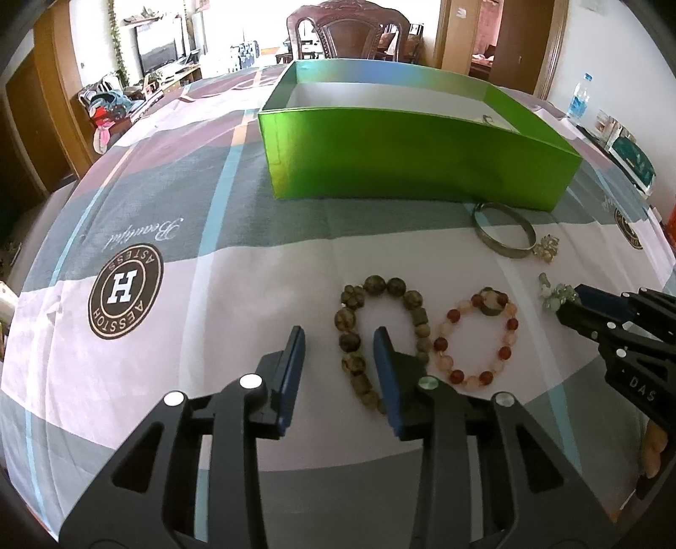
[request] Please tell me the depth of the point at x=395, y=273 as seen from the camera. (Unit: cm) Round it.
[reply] 15
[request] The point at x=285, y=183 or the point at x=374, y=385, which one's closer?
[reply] point at x=374, y=385
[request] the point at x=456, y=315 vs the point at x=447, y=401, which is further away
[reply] point at x=456, y=315
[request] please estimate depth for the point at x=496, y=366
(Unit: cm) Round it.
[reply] 12
